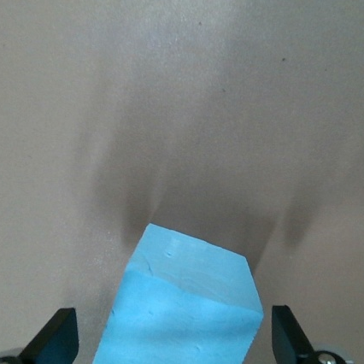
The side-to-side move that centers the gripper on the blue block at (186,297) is 0.7 centimetres right.
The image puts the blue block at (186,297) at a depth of 12.8 centimetres.
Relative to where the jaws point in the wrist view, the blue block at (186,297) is 2.3 centimetres up.
